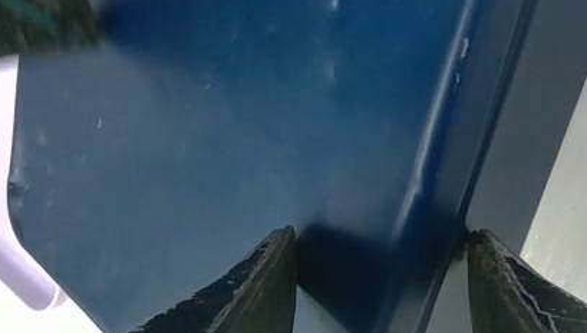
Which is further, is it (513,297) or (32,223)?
(32,223)

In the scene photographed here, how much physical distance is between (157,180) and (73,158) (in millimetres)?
49

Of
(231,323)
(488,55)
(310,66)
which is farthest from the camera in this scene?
(310,66)

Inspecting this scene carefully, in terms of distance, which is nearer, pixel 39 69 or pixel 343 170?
pixel 343 170

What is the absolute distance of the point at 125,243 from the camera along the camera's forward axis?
7.97 inches

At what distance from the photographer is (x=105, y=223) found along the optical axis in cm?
21.0

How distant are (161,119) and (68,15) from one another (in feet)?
0.15

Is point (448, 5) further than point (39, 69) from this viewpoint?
No

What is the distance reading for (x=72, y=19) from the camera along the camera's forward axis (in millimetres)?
201

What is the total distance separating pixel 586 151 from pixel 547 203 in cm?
1.9

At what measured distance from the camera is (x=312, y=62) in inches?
5.32

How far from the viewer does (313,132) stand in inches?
5.37

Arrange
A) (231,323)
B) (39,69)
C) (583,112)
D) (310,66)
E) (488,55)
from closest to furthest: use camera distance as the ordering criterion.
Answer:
(231,323), (488,55), (310,66), (583,112), (39,69)

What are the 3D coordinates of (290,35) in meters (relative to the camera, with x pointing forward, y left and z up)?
(0.140, 0.000, 0.029)

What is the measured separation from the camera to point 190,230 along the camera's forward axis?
6.96 inches

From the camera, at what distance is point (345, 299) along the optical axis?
133mm

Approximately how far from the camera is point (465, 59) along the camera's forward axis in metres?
0.11

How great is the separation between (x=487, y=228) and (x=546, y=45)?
4.4 centimetres

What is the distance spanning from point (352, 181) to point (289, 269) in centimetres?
2.2

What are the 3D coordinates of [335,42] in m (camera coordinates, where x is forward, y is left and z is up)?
(0.130, -0.009, 0.026)

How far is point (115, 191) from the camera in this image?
0.671 ft

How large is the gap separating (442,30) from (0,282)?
37.4 cm

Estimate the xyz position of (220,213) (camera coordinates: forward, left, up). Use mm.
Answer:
(166, 18, -12)
